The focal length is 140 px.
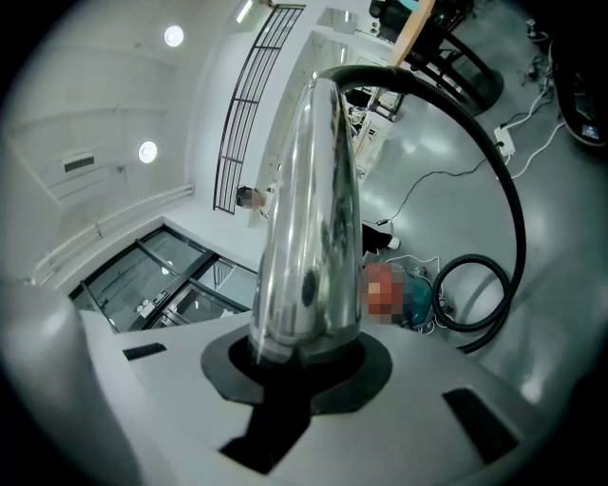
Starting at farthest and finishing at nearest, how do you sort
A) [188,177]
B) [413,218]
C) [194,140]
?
[188,177], [194,140], [413,218]

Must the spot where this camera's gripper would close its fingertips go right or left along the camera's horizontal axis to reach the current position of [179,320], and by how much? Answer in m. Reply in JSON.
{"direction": "left", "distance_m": 2.028}

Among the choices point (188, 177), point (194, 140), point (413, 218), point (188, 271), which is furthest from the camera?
point (188, 177)

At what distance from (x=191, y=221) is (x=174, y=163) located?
1.904 metres

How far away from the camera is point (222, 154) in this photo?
128.41 inches

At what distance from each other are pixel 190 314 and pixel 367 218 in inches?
132.99

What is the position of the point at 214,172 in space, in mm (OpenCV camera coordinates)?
(-2456, -1857, 3554)

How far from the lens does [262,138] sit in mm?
2867

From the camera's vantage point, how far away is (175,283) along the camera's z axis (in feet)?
7.118

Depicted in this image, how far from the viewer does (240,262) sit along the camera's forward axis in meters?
3.208

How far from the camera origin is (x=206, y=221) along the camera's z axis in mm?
3603

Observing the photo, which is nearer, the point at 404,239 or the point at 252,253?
the point at 404,239

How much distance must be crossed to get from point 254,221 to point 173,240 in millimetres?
2412

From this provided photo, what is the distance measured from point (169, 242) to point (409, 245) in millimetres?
4836

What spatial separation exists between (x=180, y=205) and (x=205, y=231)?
157.3 centimetres

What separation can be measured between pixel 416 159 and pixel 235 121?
3.867m

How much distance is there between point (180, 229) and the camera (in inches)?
123.28

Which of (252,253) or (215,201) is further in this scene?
(215,201)

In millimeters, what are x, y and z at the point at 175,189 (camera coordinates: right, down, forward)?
(-3730, -1428, 3377)

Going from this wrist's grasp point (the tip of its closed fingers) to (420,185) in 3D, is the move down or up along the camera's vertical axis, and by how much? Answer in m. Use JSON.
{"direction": "up", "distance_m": 0.549}

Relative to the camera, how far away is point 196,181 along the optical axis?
3.802m

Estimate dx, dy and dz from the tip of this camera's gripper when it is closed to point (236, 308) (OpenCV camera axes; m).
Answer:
(-1.201, 1.287, 2.313)

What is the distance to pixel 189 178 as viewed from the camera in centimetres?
377.7

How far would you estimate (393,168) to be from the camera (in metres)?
1.760

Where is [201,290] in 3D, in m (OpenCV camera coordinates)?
(-1.911, 1.050, 2.384)

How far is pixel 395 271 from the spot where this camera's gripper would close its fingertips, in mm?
738

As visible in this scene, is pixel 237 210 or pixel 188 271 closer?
pixel 188 271
